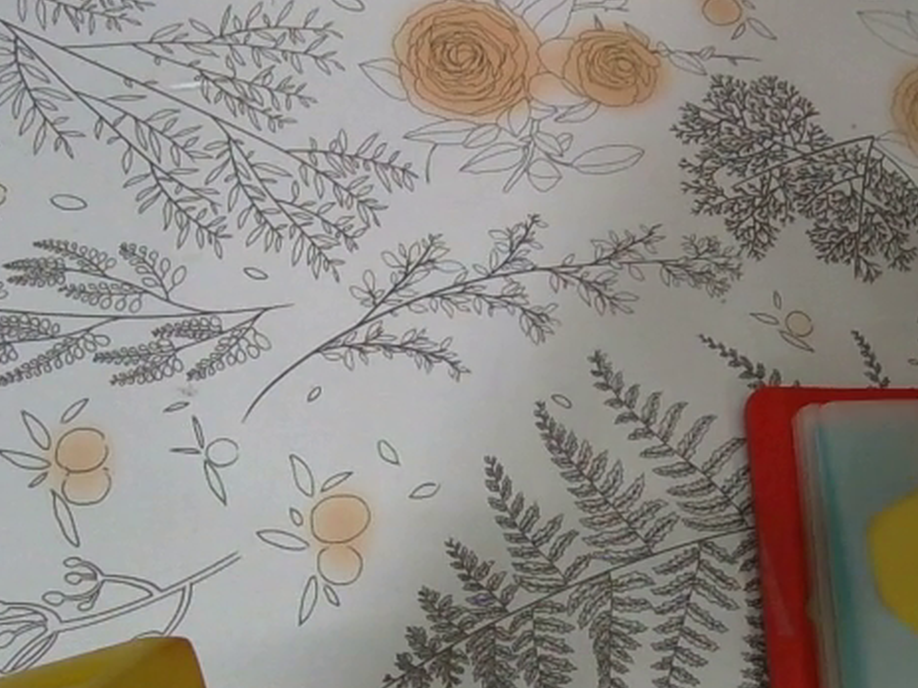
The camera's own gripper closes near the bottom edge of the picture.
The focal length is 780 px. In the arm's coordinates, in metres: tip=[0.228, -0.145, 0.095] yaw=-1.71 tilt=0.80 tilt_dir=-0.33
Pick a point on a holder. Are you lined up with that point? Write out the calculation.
Holder: pixel (774, 603)
Spot straight below the gripper: (514, 661)
Gap right in the image ~ 0.059 m
Gap up in the image ~ 0.012 m
Image right, in the arm's axes = (cos(yaw), sin(yaw)) = (cos(-1.71), sin(-1.71)) = (-0.139, -0.990)
Image up, in the arm's axes = (-sin(yaw), cos(yaw)) = (0.990, -0.139)
Move = gap right * image right + gap up * image up = 0.059 * (-0.139, -0.990) + 0.012 * (0.990, -0.139) = (0.004, -0.060) m
New position = tip + move = (0.228, -0.145) + (0.004, -0.060) = (0.232, -0.205) m
Length of the move = sqrt(0.004**2 + (-0.060)**2) = 0.060 m
Lined up (within 0.02 m)? 0.060 >= 0.02, so no
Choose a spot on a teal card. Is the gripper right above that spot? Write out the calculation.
Teal card: pixel (873, 673)
Spot straight below the gripper: (514, 661)
Gap right in the image ~ 0.079 m
Gap up in the image ~ -0.004 m
Image right, in the arm's axes = (cos(yaw), sin(yaw)) = (cos(-1.71), sin(-1.71)) = (-0.139, -0.990)
Image up, in the arm's axes = (-sin(yaw), cos(yaw)) = (0.990, -0.139)
Move = gap right * image right + gap up * image up = 0.079 * (-0.139, -0.990) + (-0.004) * (0.990, -0.139) = (-0.015, -0.078) m
New position = tip + move = (0.228, -0.145) + (-0.015, -0.078) = (0.213, -0.223) m
Length of the move = sqrt((-0.015)**2 + (-0.078)**2) = 0.079 m
Lined up (within 0.02 m)? 0.079 >= 0.02, so no
